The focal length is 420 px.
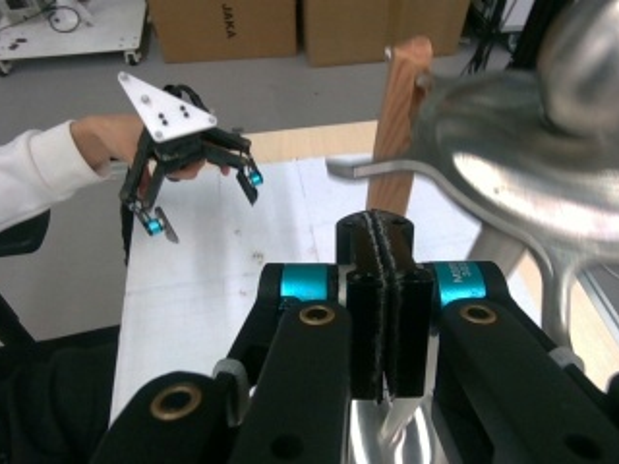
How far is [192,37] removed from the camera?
1.869 meters

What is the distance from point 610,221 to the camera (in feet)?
0.315

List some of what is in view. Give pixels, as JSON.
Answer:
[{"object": "wooden handle", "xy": [407, 107]}]

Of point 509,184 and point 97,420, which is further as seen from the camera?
point 97,420

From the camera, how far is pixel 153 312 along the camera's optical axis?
51.8 centimetres

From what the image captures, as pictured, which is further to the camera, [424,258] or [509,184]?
[424,258]

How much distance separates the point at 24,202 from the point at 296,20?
176.0 centimetres

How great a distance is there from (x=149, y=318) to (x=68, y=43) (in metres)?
1.934

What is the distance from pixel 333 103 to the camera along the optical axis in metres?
1.769

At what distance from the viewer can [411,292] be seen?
0.268 ft

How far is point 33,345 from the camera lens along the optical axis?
0.729 metres

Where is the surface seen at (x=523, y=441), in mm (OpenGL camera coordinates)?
(24, -24, -46)

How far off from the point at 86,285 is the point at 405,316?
4.513 feet

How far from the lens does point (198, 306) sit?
52.1cm

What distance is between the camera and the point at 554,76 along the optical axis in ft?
0.330

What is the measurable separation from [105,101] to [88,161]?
149.4 centimetres

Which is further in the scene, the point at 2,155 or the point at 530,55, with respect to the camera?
the point at 530,55

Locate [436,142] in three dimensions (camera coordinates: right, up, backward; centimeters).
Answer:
(3.6, 2.6, -11.9)
